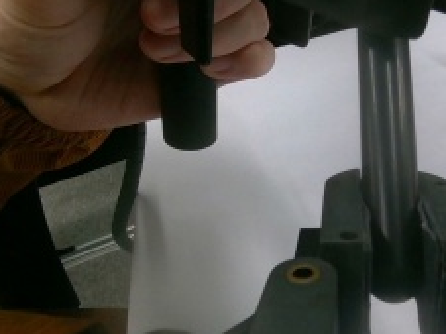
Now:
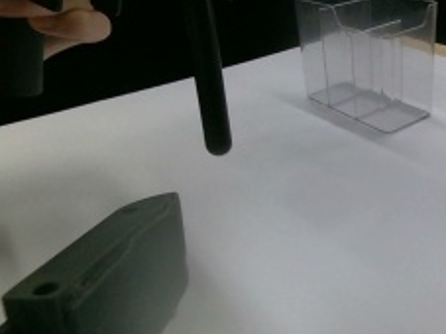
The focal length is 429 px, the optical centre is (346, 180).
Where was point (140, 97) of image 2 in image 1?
[292, 51]
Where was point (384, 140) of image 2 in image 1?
out of view
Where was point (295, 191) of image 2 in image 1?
out of view
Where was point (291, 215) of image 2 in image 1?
hidden
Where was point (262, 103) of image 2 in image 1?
[415, 64]
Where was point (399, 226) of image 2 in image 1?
out of view
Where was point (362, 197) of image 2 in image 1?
out of view
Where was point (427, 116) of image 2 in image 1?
out of view
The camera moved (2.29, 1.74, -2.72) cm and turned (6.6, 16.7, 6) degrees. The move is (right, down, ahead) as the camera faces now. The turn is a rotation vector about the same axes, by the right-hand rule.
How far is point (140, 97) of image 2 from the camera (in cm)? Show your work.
Same point in image 1: (292, 51)
Lens distortion: small
Without the rotation = (292, 51) rotated by (-6.6, -16.7, -6) degrees = (148, 108)
Shift in y = 108 - 97 = 11 px
Pixels from centre = 108 - 180 = -72 px
Depth = (focal length * move down - pixels from centre * move ahead) / shift = (429 * 1.74 - (-72) * (-2.72)) / 11 = (746.46 - 195.84) / 11 = 550.62 / 11 = 50.1 cm
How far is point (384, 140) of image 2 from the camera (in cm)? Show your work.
Same point in image 1: out of view, so can't triangulate
Depth: about 36.2 cm
